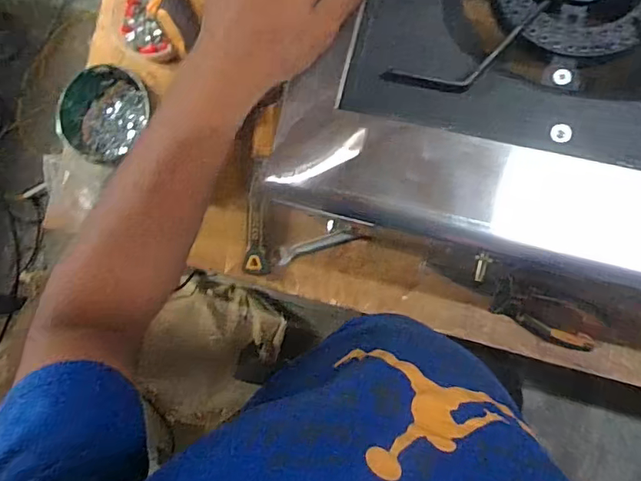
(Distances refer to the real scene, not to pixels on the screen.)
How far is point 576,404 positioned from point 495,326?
0.878 metres

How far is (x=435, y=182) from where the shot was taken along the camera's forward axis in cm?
35.2

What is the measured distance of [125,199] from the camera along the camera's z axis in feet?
1.114

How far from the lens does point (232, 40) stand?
310 millimetres

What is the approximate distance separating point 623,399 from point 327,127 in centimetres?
131.0

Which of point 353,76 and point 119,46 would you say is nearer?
point 353,76

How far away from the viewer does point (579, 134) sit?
0.336 metres

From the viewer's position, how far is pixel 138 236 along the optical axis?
0.365 m

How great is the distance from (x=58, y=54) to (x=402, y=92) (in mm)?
1682

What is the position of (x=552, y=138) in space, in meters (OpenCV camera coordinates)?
(0.156, -0.069, 0.341)

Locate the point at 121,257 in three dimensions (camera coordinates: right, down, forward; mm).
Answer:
(-145, 12, 365)

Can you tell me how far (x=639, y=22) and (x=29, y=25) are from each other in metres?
1.753

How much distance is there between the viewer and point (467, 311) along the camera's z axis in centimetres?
62.0

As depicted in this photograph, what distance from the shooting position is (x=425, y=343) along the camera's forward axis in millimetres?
497

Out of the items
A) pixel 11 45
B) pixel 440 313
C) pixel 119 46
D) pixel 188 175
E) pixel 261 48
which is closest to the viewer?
pixel 261 48

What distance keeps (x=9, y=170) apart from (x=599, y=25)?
176.7 cm

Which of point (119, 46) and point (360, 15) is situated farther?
point (119, 46)

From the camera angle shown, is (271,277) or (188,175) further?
(271,277)

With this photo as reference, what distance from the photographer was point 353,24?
0.362 metres

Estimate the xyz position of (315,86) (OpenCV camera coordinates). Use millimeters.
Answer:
(-4, -109, 359)

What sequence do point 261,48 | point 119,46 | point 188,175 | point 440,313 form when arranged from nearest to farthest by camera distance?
point 261,48, point 188,175, point 440,313, point 119,46

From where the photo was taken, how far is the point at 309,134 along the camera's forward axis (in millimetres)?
360

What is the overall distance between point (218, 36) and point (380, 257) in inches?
15.44
